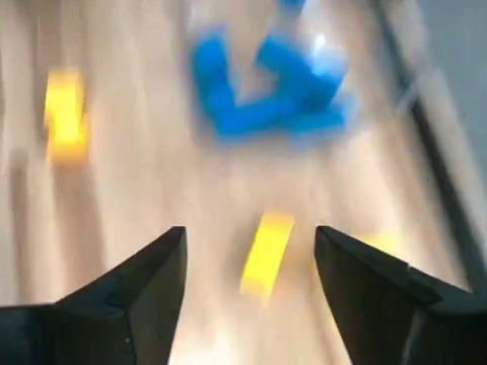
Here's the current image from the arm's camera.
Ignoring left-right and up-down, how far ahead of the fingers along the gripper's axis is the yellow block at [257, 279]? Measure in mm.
around 145 mm
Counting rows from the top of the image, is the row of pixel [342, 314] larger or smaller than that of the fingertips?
larger
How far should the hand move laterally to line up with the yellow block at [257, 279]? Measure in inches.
right by 0.7 in
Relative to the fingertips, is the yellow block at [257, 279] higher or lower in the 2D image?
lower
